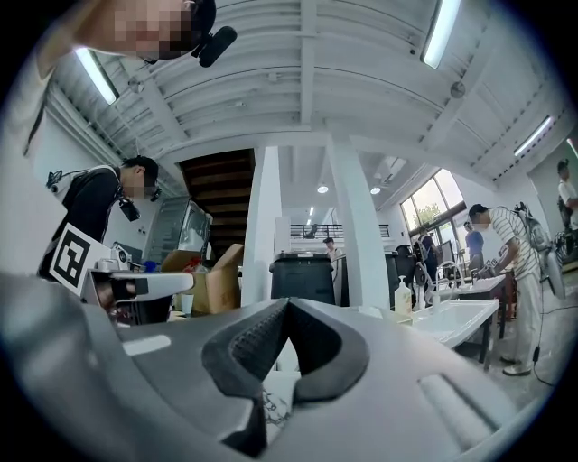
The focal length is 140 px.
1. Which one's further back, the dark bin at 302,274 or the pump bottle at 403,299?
the dark bin
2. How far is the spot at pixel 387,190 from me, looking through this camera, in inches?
224.8 in
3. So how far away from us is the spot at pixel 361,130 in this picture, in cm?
136.2 cm
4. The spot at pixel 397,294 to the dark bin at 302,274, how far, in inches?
28.4 in
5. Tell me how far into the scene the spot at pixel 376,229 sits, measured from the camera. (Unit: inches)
35.9 in
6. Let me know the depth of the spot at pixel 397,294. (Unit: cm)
68.1 cm
